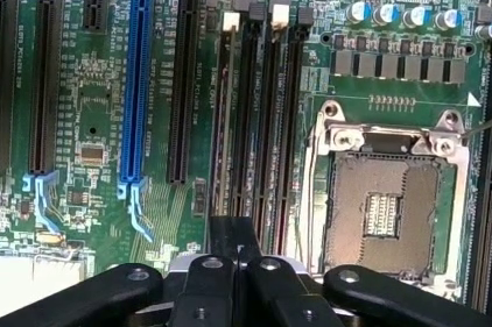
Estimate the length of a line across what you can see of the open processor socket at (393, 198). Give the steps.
Real span ≈ 6.6 cm
Opposite edges: (327, 193), (465, 204)
Apparent span = √((465 − 327)² + (204 − 193)²) = 138 px
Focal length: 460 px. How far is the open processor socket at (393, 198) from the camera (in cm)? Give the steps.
Depth = focal length × real span ÷ apparent span = 460 × 6.6 ÷ 138 = 22.0 cm
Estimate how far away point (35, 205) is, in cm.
19.5
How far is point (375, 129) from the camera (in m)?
0.20
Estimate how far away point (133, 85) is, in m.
0.20
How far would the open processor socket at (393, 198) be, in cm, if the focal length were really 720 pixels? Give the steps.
Depth = focal length × real span ÷ apparent span = 720 × 6.6 ÷ 138 = 34.4 cm
